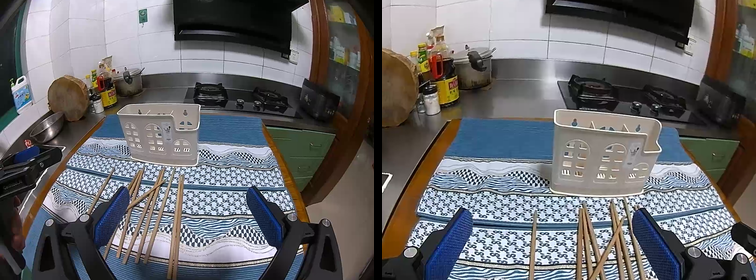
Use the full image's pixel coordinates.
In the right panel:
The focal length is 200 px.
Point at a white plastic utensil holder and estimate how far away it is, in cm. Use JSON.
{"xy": [603, 155], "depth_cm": 30.8}
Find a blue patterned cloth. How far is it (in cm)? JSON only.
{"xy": [492, 213], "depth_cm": 31.4}
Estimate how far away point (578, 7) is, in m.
0.80
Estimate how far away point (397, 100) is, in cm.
50.9
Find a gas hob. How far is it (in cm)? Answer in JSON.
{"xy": [628, 97], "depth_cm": 94.7}
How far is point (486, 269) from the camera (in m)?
0.24
